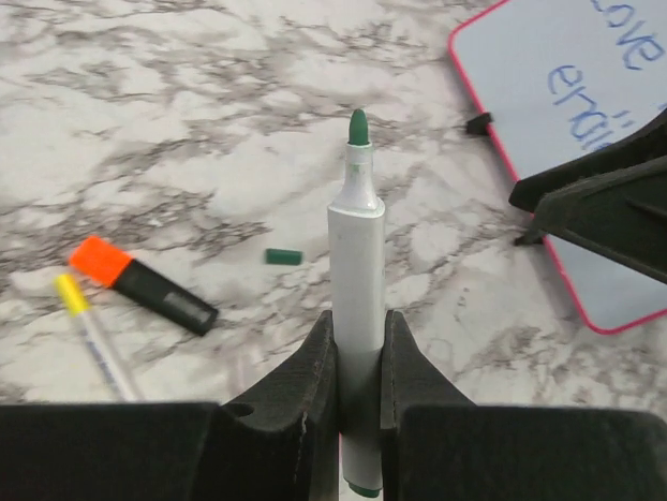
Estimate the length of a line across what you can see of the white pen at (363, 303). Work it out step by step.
Real size ≈ 1.2 cm
Edges: (332, 303), (382, 303)
Size in pixels = 382 − 332 = 50 px
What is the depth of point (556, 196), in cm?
18.9
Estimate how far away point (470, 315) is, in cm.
47.6
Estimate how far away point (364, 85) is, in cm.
53.0
